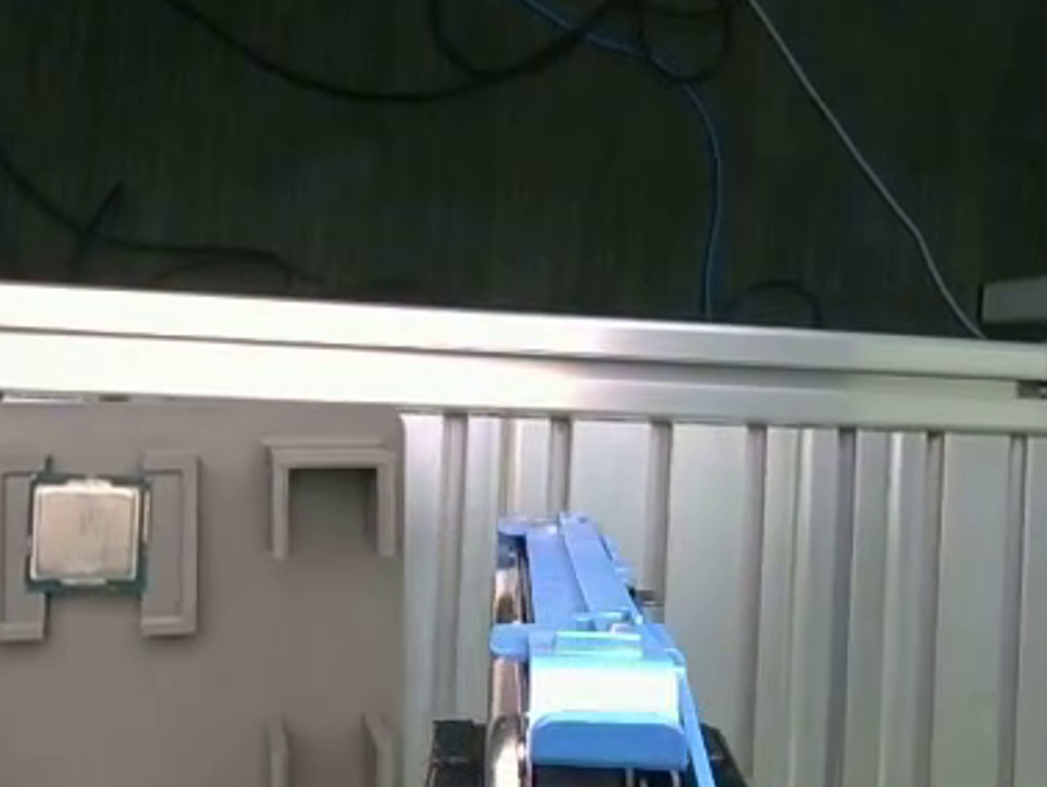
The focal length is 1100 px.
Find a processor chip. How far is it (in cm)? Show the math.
Location: (87, 522)
Endpoints: (32, 530), (146, 535)
Size in the image = sqrt((146 - 32)**2 + (535 - 530)**2) = 114 px
Real size ~ 3.5 cm
Distance = focal length * real size / size in the image = 1100 * 3.5 / 114 = 33.8 cm
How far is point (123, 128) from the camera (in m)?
1.115
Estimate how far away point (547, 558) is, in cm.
18.5
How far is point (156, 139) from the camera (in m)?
1.122
